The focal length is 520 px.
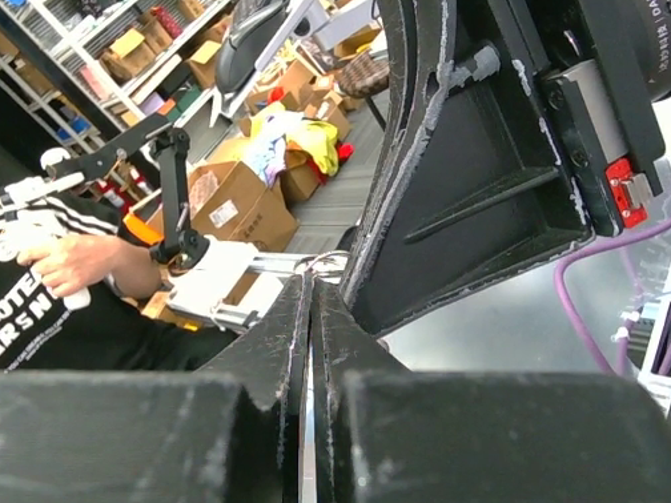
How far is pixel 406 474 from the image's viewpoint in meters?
0.035

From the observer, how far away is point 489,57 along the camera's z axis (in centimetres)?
14.7

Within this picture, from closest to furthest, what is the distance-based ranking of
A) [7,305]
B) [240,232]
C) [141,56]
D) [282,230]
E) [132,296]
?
[7,305], [132,296], [240,232], [282,230], [141,56]

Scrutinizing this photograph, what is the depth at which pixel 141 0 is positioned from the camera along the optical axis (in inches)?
132.82

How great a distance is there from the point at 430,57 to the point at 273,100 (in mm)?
3084

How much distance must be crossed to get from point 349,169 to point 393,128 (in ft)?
8.388

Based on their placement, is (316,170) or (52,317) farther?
(316,170)

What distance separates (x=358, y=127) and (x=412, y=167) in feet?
9.578

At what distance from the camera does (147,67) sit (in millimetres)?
3362

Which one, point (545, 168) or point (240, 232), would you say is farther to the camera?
point (240, 232)

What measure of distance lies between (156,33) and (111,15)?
1.031 ft

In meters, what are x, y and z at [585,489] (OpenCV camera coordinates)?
(0.014, 0.014, 0.031)

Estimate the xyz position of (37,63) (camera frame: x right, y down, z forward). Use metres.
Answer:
(-1.775, -1.123, 2.987)

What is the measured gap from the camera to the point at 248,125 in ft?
10.090

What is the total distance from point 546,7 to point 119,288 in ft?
2.875

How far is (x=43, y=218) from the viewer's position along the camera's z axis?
30.90 inches

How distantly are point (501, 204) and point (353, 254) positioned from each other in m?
0.049

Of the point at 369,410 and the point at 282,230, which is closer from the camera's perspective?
the point at 369,410

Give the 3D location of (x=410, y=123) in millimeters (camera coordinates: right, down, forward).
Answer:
(23, -39, 158)

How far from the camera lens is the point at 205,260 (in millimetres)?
889

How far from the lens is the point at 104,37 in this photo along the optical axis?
326.9cm

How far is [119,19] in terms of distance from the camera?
10.845 feet

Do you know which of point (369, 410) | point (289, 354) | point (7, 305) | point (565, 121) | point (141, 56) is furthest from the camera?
point (141, 56)
